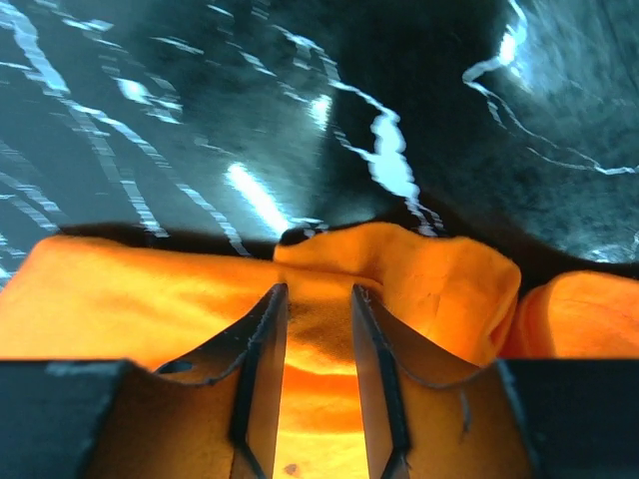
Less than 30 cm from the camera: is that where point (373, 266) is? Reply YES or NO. YES
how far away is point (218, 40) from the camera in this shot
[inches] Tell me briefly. From the viewpoint of this photo, point (218, 40) is 4.2 in away.
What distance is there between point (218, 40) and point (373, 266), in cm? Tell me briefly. The vector from point (218, 40) to point (373, 266) has a length of 8.6 cm.
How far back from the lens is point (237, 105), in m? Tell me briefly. Along the camera's viewing axis, point (237, 105) is 0.118 m out.
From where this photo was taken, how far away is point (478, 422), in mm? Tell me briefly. Seen from the camera, point (478, 422) lies at a depth of 40 mm.
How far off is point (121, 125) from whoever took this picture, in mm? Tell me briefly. In this image, the depth of point (121, 125) is roughly 133 mm.
